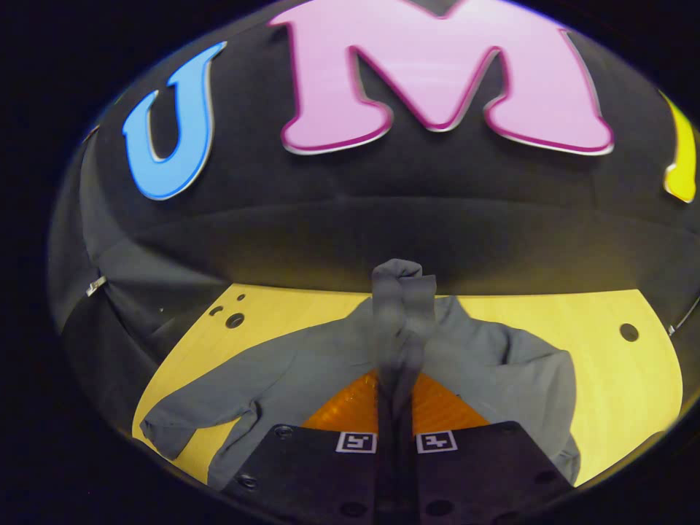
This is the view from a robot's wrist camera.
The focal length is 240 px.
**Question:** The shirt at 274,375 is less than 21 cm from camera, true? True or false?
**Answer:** False.

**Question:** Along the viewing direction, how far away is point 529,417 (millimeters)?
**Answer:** 161 mm.

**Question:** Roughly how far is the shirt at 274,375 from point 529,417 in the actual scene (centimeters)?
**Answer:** Close to 38.8 cm.

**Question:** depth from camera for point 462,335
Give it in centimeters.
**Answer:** The camera is 33.5 cm from point 462,335.

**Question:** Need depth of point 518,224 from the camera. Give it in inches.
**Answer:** 10.3 in from the camera.

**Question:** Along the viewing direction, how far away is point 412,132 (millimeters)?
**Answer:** It's about 205 mm away.

